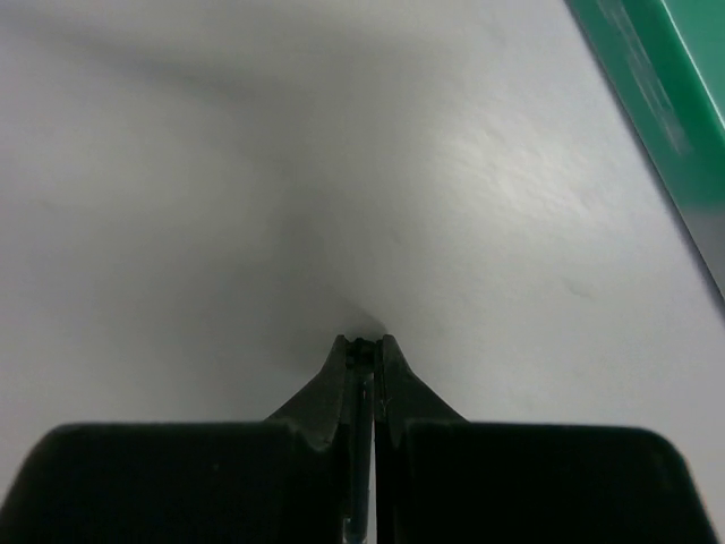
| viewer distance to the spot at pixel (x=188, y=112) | 131 millimetres |
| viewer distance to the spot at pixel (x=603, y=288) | 141 millimetres |
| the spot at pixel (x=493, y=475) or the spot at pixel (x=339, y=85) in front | the spot at pixel (x=493, y=475) |
